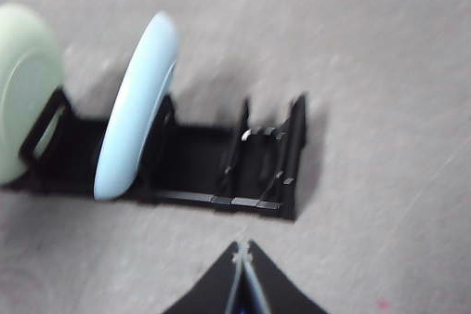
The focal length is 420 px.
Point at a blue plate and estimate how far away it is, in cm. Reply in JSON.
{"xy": [136, 103], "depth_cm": 35.3}
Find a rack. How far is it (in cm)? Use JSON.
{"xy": [259, 168], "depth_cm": 49.6}
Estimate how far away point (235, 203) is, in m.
0.46
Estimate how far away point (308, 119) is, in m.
0.54
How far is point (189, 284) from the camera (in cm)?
43.5
